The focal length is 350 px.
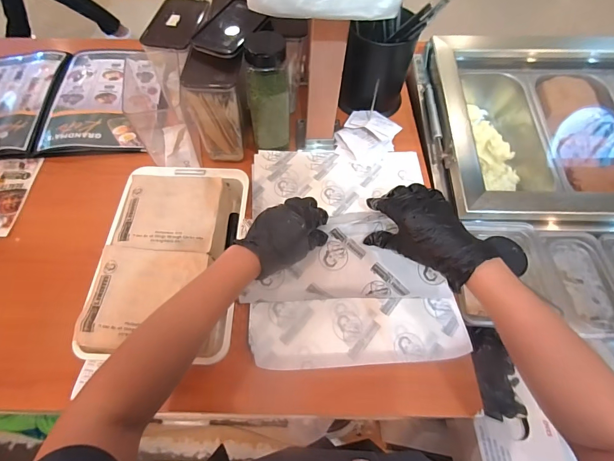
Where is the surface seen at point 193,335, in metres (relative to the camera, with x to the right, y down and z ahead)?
(-0.115, 0.104, 0.348)

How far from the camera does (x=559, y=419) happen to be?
0.34 m

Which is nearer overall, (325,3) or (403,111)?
(325,3)

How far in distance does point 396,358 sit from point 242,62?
0.48 meters

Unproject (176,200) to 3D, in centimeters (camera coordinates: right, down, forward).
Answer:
(-19.8, -4.6, 50.8)

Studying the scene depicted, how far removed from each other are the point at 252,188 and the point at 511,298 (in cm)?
41.0

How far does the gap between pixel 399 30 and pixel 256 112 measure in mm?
307

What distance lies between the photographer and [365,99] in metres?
0.67

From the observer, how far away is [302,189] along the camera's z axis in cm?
60.8

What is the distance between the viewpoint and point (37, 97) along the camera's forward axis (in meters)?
0.68

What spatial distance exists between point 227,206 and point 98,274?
0.680ft

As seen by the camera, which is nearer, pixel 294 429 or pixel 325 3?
pixel 325 3

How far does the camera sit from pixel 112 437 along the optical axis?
0.27m

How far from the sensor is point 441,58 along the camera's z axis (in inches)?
26.97

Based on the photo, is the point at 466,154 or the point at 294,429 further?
the point at 294,429

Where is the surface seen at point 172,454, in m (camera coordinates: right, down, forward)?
(-0.441, 0.725, 1.148)

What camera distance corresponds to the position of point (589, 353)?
34.1 cm

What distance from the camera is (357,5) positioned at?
370mm

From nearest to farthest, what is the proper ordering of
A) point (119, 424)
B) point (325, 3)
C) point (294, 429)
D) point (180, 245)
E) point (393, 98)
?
point (119, 424)
point (325, 3)
point (180, 245)
point (393, 98)
point (294, 429)

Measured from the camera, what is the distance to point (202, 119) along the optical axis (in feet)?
1.80

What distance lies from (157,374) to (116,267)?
0.674ft

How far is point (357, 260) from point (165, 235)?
27.5 cm

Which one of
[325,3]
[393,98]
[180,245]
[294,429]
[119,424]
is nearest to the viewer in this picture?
[119,424]
